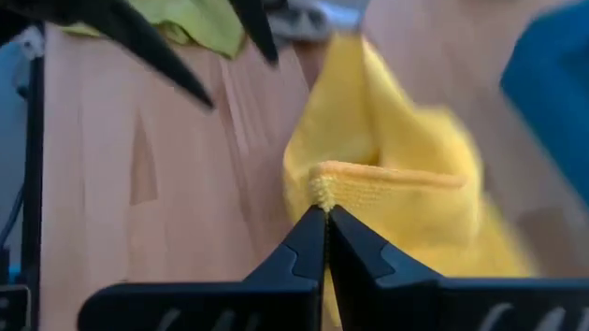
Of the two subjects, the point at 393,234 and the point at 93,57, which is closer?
the point at 393,234

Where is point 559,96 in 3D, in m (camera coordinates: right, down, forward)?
(0.206, -0.053, 0.231)

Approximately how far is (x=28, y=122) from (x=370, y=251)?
1.529 ft

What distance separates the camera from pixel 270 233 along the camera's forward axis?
287mm

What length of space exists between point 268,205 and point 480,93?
24.2 cm

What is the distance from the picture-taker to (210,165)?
1.051ft

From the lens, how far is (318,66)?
342mm

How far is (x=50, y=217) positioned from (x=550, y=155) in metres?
0.50

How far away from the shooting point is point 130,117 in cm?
35.6

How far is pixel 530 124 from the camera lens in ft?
0.90

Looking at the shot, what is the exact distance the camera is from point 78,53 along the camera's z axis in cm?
40.2

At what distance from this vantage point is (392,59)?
33.3 centimetres

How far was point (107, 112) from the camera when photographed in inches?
14.25

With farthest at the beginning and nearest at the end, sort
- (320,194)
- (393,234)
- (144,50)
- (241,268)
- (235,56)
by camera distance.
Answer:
(235,56)
(241,268)
(393,234)
(144,50)
(320,194)

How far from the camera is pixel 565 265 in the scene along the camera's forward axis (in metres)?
0.24

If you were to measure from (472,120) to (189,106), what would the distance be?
30.3 cm

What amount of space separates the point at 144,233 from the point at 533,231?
1.181 ft

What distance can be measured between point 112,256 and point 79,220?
60mm

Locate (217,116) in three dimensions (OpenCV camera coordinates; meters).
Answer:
(-0.086, -0.055, 0.340)

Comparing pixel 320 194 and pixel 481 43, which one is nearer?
pixel 320 194

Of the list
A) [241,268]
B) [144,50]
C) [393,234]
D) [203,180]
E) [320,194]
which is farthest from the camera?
[203,180]

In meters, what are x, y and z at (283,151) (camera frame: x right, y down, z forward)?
(-0.011, -0.015, 0.314)

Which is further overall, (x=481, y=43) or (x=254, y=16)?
(x=481, y=43)
